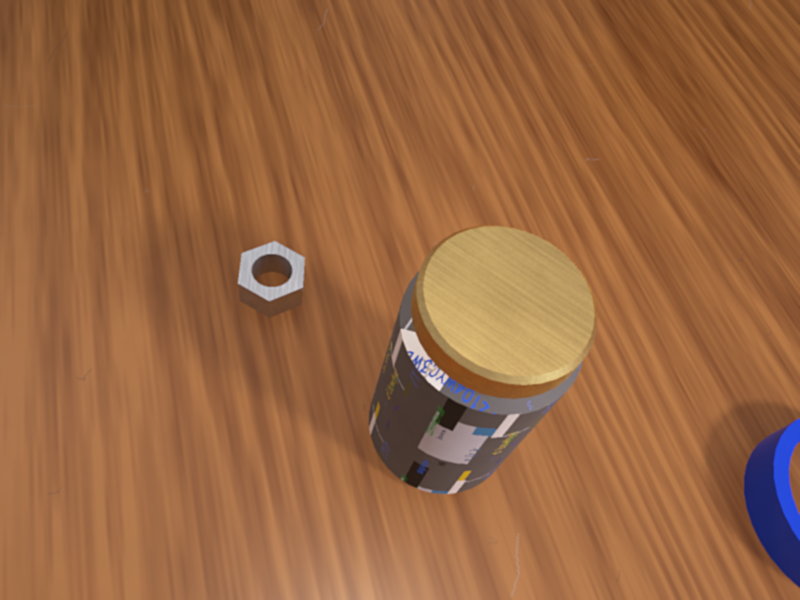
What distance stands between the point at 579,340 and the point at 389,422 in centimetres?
9.3

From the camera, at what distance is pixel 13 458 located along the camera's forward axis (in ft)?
0.93

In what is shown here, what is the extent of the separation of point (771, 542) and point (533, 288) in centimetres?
19.6

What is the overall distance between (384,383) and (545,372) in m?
0.08

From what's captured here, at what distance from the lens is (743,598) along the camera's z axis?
0.990 feet

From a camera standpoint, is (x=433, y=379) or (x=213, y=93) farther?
(x=213, y=93)

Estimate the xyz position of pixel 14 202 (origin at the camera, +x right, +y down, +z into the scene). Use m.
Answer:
(-0.207, -0.052, 0.353)

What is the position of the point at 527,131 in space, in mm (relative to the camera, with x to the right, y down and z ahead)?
(86, -114, 445)

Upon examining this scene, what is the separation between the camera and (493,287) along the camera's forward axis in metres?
0.22

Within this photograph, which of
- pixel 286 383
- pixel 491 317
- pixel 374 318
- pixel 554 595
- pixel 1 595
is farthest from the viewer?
pixel 374 318

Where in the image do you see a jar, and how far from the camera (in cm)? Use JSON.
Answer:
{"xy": [478, 355], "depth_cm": 20.7}

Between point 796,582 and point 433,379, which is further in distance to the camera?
point 796,582

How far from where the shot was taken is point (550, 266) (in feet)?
0.76

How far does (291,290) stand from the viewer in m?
0.33

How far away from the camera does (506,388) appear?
0.21 metres

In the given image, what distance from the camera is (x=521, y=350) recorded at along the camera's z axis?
21.0 centimetres

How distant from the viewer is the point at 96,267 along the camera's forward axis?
34.0cm

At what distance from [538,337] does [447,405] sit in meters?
0.04
